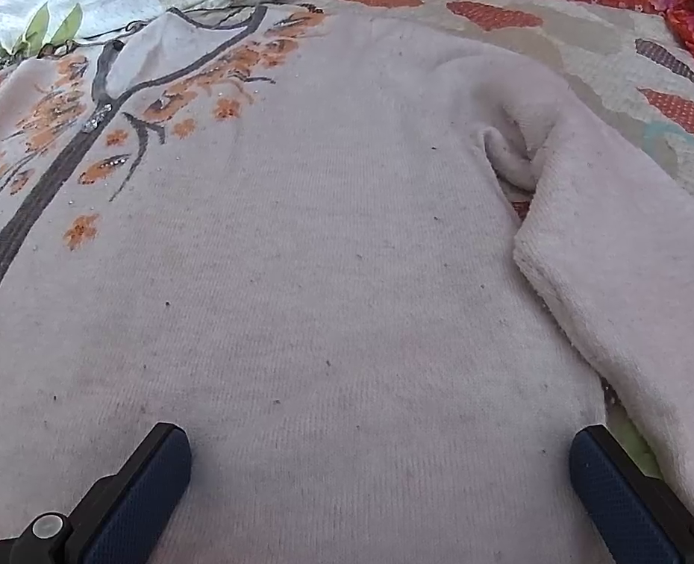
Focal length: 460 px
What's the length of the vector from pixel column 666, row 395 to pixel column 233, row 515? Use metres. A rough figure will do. 0.12 metres.
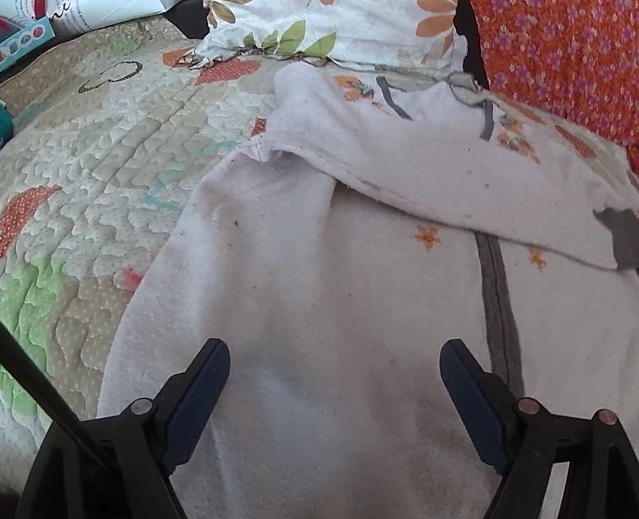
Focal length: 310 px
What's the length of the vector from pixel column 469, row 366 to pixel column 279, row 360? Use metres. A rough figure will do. 0.08 metres.
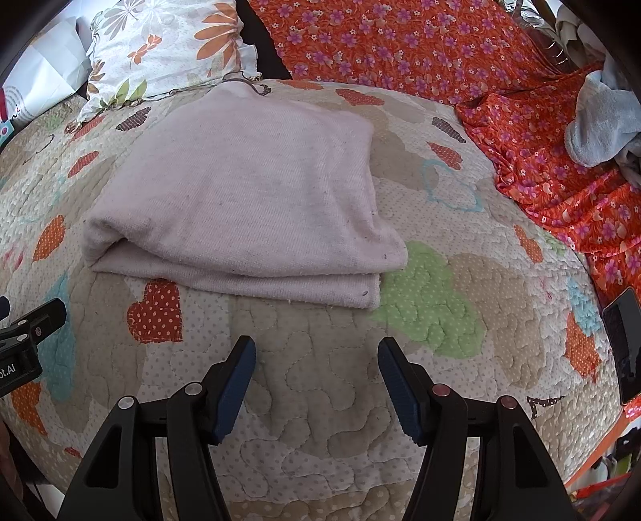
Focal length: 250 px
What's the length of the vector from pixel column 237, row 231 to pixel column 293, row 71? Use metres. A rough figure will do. 0.51 metres.
